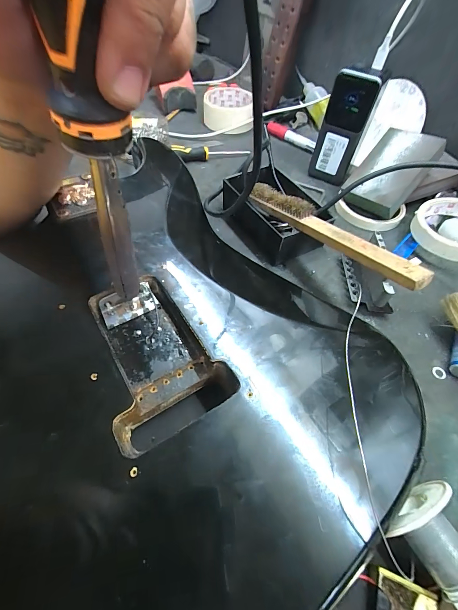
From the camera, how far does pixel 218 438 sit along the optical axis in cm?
17.2

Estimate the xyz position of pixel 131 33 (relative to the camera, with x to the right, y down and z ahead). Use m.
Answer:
(-0.030, -0.083, 0.087)

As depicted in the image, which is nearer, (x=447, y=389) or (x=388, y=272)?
(x=388, y=272)

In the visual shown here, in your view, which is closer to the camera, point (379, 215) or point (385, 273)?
point (385, 273)

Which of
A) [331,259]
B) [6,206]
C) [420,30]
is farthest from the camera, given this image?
[420,30]

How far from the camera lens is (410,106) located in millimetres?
410

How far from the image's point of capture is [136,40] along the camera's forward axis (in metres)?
0.089

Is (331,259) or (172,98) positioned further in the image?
(172,98)

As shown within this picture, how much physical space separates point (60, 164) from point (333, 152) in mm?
341

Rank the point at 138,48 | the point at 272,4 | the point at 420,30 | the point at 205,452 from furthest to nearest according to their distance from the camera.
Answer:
the point at 272,4 > the point at 420,30 > the point at 205,452 > the point at 138,48

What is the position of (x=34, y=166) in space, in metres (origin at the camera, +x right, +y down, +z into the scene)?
(-0.139, -0.099, 0.203)

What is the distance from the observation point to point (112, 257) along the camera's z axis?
0.176m

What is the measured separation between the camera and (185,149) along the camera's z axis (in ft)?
1.388

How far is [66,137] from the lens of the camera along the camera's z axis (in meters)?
0.110

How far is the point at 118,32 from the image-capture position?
0.281 feet

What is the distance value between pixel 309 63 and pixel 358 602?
0.696 metres

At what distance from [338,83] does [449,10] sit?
0.165m

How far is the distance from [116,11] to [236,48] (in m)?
0.834

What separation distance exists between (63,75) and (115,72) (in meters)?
0.021

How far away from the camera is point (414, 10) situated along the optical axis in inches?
14.03

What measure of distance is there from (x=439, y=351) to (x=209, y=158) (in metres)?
0.398

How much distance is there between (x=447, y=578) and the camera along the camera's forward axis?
0.511 ft

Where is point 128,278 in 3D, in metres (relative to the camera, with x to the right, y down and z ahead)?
(-0.068, -0.018, 0.192)
